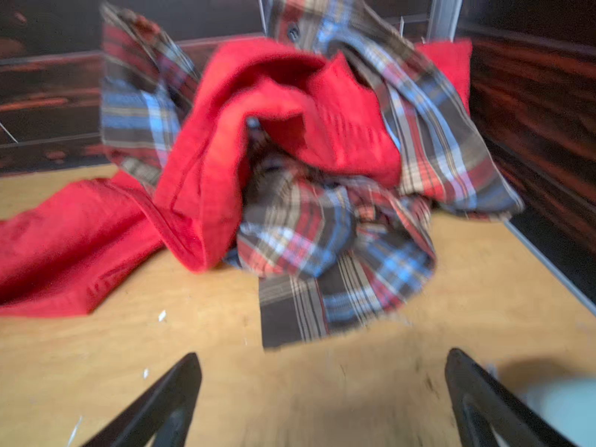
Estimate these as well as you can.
**Question:** Under 2 inches from my fingertips to the buffalo-check shirt seen at (333, 243)? Format: JSON
**Answer:** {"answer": false}

**Question:** Is the red garment seen at (43, 263) inside 4 inches of the manipulator's finger tips? Format: JSON
**Answer:** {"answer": false}

